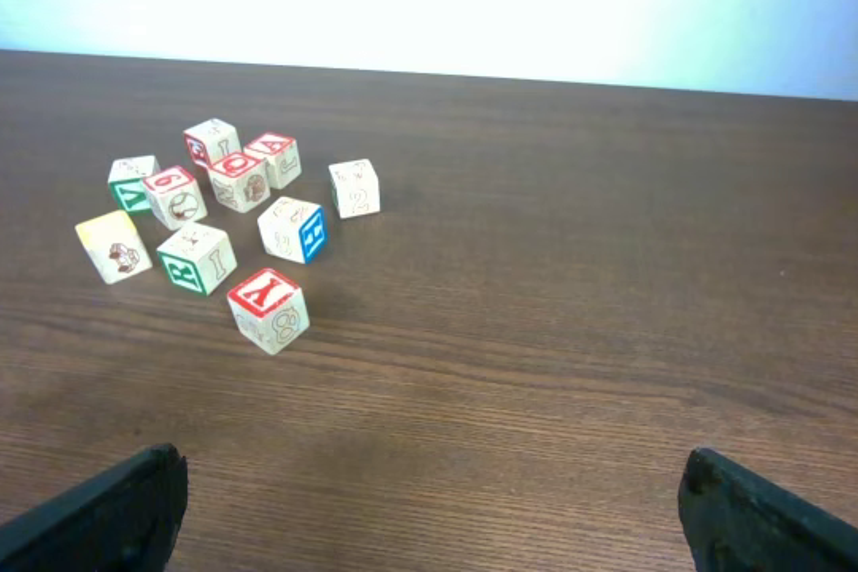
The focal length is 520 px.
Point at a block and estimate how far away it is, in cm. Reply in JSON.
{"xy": [267, 299], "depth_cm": 28.1}
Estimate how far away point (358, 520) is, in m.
0.227
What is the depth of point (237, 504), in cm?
23.1
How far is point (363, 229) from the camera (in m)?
0.381
